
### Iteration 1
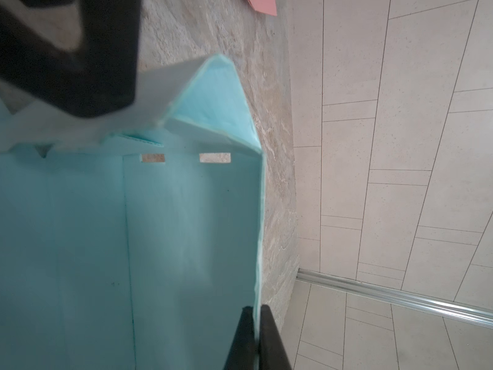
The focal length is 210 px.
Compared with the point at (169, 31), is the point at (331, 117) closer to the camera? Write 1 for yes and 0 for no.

0

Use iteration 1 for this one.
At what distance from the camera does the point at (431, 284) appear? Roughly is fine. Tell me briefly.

Around 603 millimeters.


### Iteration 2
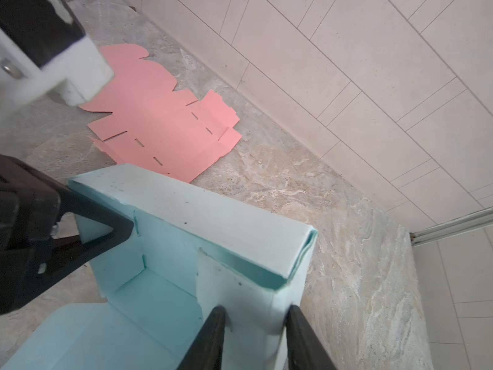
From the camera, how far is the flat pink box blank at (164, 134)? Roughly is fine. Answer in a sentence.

That's 420 millimeters.

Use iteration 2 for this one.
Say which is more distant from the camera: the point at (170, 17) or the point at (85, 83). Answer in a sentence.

That would be the point at (170, 17).


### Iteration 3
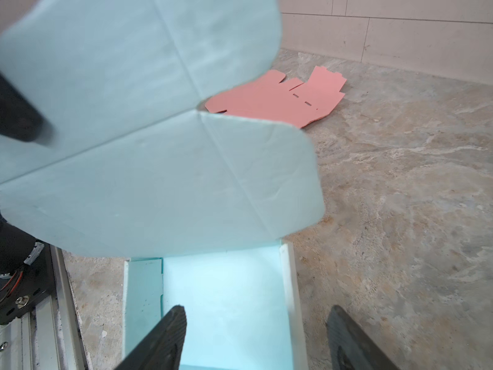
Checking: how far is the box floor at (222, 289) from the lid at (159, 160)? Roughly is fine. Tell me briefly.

Somewhere around 120 millimeters.

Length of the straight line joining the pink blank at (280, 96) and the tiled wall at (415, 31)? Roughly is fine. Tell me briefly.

Somewhere around 288 millimeters.

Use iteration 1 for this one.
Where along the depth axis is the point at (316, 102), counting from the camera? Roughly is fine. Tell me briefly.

Maybe 538 millimeters.

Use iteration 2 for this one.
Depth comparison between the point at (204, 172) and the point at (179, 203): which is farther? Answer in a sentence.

The point at (204, 172) is further.

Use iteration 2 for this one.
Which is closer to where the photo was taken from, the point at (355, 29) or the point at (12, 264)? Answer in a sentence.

The point at (12, 264) is nearer.

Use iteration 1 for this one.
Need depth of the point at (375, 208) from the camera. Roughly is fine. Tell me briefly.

Maybe 584 millimeters.

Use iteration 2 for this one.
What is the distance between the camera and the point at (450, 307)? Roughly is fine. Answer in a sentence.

It's roughly 555 millimeters from the lens.

